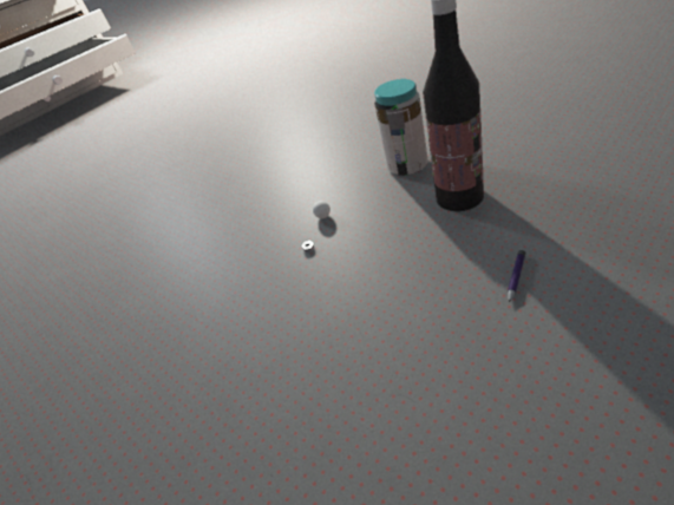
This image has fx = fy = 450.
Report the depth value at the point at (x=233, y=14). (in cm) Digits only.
218.5
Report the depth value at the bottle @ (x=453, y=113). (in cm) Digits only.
59.0
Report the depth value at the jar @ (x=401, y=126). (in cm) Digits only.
73.7
